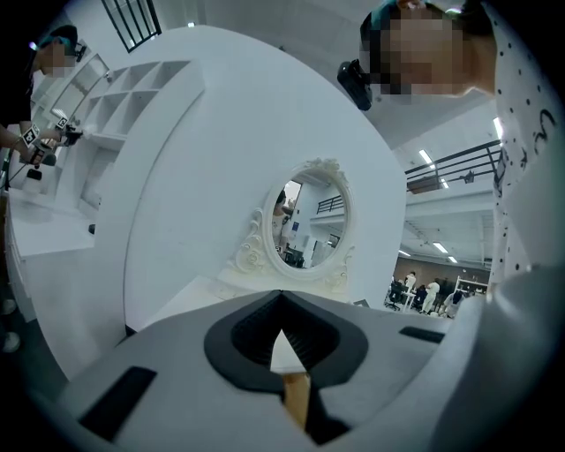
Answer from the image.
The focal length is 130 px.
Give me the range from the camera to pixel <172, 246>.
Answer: 0.577 m.
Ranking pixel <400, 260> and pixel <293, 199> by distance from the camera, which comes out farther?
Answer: Pixel <400, 260>.
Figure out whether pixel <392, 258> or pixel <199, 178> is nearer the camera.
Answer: Pixel <199, 178>.
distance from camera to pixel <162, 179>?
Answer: 0.566 m.
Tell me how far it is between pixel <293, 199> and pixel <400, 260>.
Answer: 6.070 m.
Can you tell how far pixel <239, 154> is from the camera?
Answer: 0.653 m.
